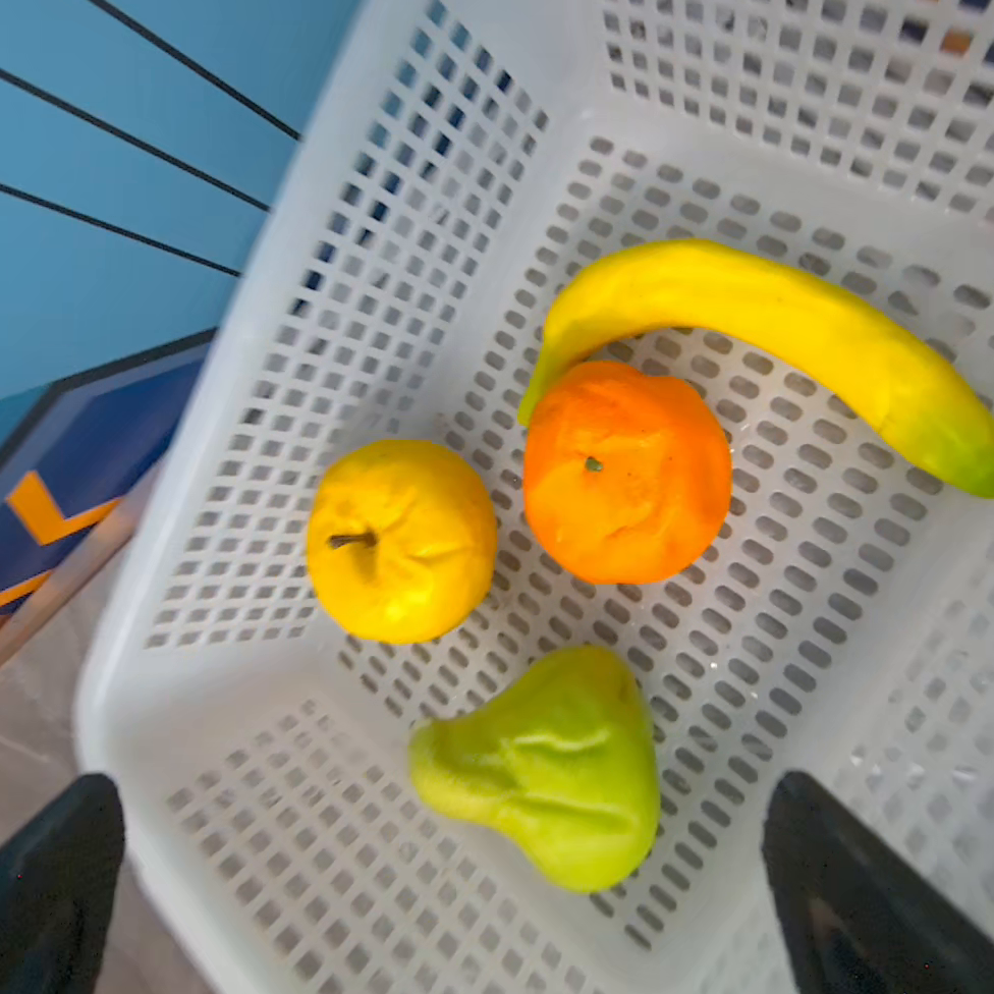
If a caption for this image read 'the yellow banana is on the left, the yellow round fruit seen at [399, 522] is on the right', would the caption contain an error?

yes

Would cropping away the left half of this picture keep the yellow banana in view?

yes

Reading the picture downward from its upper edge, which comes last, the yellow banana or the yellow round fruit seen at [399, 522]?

the yellow round fruit

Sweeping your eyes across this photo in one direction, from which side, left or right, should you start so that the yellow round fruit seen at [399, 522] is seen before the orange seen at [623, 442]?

left

